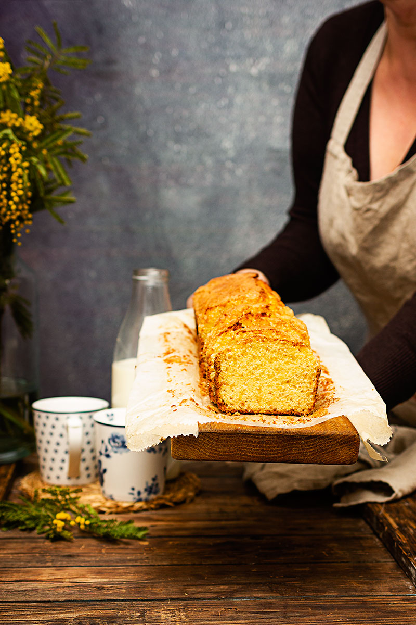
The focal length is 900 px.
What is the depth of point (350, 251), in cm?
137.5
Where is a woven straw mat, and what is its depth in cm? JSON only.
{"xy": [109, 505], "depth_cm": 107.5}
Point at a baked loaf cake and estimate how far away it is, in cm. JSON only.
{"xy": [253, 349], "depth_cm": 89.0}
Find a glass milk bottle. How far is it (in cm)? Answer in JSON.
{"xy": [131, 327], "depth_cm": 122.2}
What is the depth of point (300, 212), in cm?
148.1
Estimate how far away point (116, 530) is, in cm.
100.8
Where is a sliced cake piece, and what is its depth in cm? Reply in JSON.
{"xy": [265, 374], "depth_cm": 89.1}
